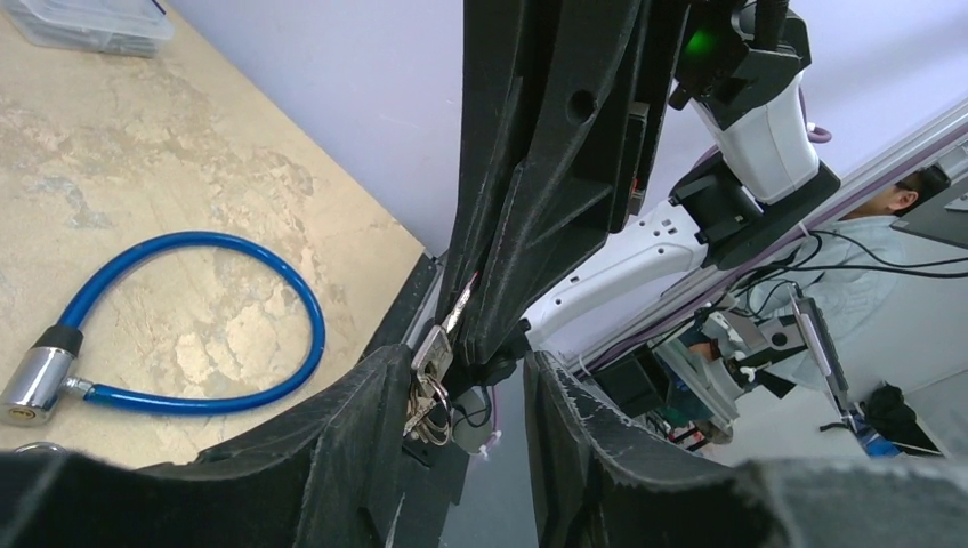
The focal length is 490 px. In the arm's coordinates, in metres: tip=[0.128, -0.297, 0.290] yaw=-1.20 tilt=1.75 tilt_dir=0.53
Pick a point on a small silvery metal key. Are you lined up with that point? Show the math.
Small silvery metal key: pixel (435, 353)
Going straight down, the gripper lands at: (465, 358)
Error right in the image ≈ -0.012 m
Error up in the image ≈ -0.007 m
Image right, in the arm's axes = (cos(yaw), sin(yaw)) = (cos(-1.20), sin(-1.20)) = (0.362, -0.932)
Image up, in the arm's axes = (-sin(yaw), cos(yaw)) = (0.932, 0.362)
Move = error right · image right + error up · image up = -0.012 · (0.362, -0.932) + (-0.007) · (0.932, 0.362) = (-0.011, 0.009) m
Goal = tip + move = (0.128, -0.297) + (-0.011, 0.009) = (0.117, -0.288) m
Distance to move = √((-0.011)² + 0.009²) = 0.014 m
Lined up (within 0.02 m)? 0.014 < 0.02, so yes
